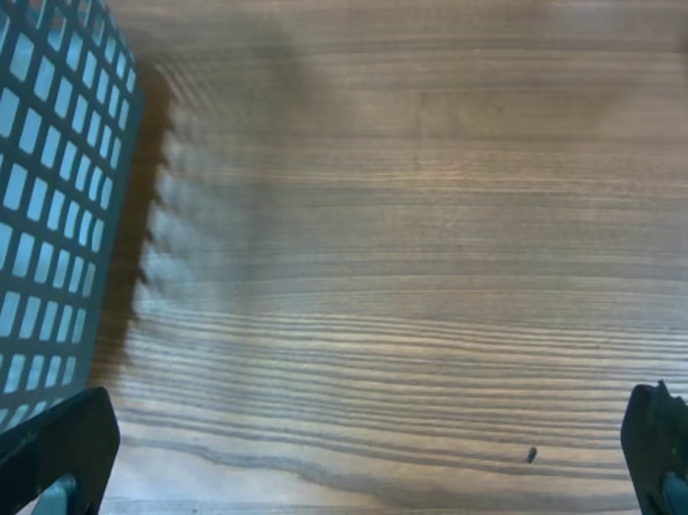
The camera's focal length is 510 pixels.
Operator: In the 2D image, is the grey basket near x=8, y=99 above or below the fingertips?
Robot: above
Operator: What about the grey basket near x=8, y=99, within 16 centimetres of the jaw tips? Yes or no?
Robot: no
